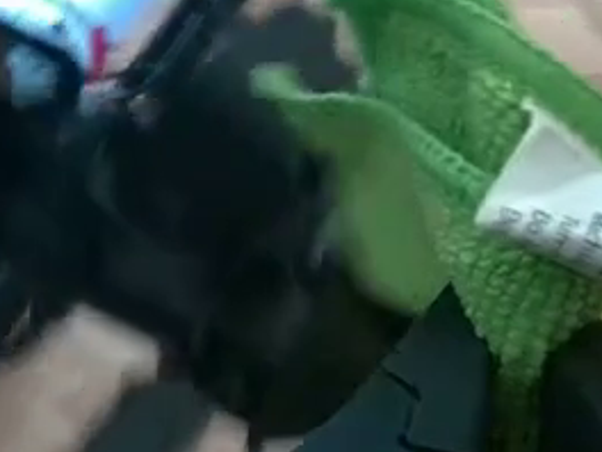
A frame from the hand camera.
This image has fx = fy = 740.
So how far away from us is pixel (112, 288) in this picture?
8.6in
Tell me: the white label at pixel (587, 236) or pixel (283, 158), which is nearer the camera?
the white label at pixel (587, 236)
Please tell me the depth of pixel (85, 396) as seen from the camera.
18.4in
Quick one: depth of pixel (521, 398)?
3.3in
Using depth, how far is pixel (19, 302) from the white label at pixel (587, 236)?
21.6in
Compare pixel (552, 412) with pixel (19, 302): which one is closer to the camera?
pixel (552, 412)
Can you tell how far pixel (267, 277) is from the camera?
8.2in
